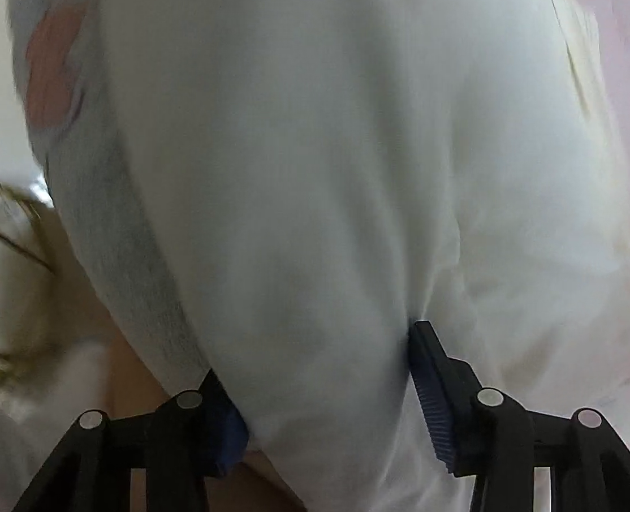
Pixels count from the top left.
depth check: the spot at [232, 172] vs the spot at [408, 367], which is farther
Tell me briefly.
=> The spot at [408, 367] is the farther one.
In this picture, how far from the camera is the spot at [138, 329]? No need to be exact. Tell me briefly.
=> I'd estimate 10 centimeters.
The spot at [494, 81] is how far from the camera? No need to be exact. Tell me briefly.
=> It's about 14 centimeters away.
